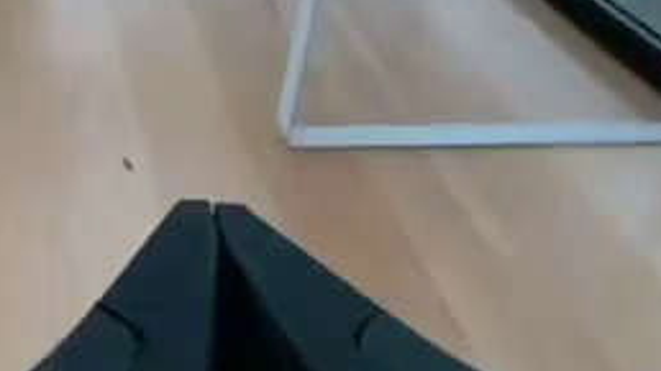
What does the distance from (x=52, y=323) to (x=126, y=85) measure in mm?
157

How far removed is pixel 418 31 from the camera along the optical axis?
1.636ft

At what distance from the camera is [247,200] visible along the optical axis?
340 mm

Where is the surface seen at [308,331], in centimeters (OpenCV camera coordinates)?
(-0.2, 1.2, 7.3)

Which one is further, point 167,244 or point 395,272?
point 395,272

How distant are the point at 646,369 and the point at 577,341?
0.022 metres

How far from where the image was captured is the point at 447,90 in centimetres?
44.7

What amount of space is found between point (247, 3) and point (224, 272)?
16.56 inches

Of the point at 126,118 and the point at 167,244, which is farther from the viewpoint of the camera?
the point at 126,118

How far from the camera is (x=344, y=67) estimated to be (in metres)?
0.447

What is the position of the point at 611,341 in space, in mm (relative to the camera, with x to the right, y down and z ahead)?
(94, 53, 323)

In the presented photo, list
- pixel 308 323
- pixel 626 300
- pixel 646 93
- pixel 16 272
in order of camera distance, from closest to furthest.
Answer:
1. pixel 308 323
2. pixel 16 272
3. pixel 626 300
4. pixel 646 93

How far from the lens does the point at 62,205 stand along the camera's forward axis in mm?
311

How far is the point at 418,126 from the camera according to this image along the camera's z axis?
1.345 ft

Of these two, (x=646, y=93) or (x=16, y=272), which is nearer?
(x=16, y=272)

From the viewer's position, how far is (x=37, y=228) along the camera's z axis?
0.297 metres

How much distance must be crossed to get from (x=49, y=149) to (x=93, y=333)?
287 millimetres

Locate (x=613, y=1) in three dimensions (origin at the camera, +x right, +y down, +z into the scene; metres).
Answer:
(0.166, -0.113, 0.541)

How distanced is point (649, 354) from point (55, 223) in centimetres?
21.3

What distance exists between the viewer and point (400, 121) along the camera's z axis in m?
0.415

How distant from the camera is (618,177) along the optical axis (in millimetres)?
413

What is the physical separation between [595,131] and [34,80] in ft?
0.893

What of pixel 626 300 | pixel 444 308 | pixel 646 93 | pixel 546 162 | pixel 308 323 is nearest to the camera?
pixel 308 323
